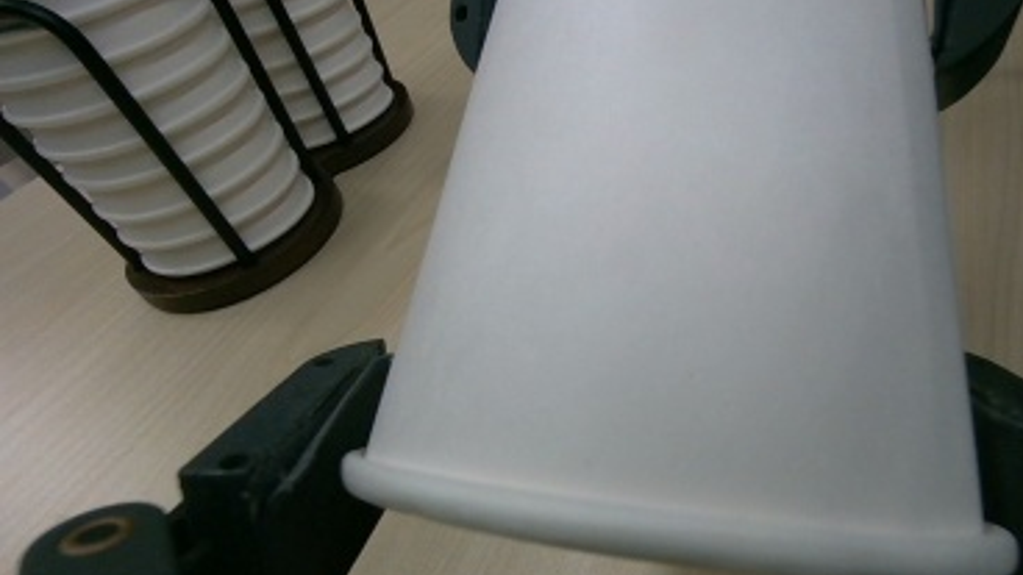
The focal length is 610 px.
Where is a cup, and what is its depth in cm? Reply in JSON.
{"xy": [696, 270], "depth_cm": 6.0}
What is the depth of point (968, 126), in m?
0.258
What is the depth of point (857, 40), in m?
0.068
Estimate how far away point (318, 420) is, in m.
0.075
